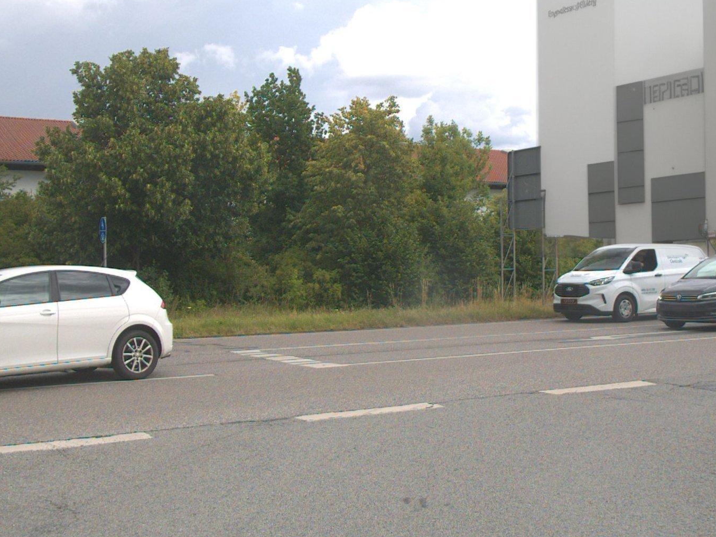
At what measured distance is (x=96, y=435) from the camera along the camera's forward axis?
720 centimetres

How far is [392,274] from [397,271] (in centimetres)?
22

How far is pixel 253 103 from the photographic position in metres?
38.1

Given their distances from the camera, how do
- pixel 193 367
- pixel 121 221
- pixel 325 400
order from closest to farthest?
pixel 325 400 < pixel 193 367 < pixel 121 221

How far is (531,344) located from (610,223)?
1055 inches

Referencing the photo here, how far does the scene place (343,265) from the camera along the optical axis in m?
31.4

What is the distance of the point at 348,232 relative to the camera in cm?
3037

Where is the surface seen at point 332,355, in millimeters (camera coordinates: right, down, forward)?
(-413, 1334, 13697)

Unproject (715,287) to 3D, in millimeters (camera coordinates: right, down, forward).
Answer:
(7682, 389, 18472)

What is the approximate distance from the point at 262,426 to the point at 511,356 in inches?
251

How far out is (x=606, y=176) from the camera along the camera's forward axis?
39.5 m

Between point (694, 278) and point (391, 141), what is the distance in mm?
14263

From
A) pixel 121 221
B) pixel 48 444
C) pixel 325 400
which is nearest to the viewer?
pixel 48 444

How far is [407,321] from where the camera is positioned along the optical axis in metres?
21.7

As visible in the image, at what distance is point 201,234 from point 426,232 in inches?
352

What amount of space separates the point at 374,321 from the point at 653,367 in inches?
418

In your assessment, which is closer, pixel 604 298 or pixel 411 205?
pixel 604 298

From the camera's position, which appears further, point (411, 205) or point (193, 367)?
point (411, 205)

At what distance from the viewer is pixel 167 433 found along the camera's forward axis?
24.2 feet

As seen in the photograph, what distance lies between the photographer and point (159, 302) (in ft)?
37.1

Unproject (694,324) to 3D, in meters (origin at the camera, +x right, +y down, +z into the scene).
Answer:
(7.62, 1.21, 19.52)

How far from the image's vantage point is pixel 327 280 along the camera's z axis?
95.9 feet
